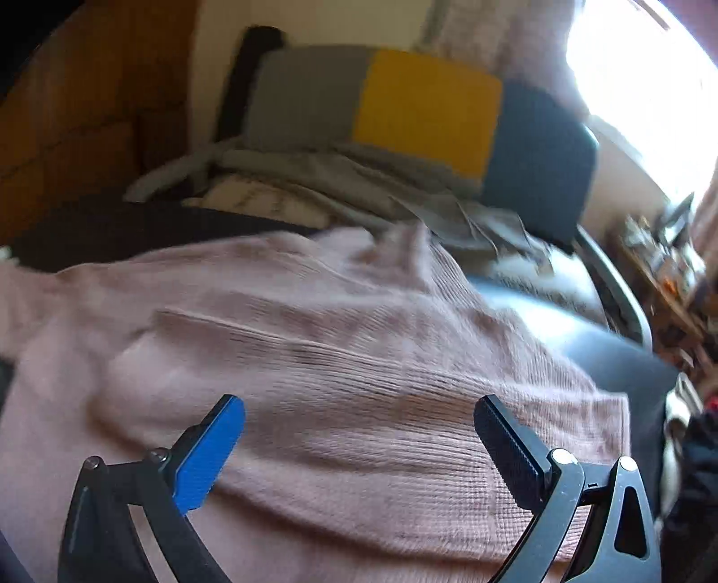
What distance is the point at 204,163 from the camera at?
62.3 cm.
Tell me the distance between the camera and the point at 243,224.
33.3 cm.
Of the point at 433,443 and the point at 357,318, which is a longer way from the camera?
The point at 357,318.
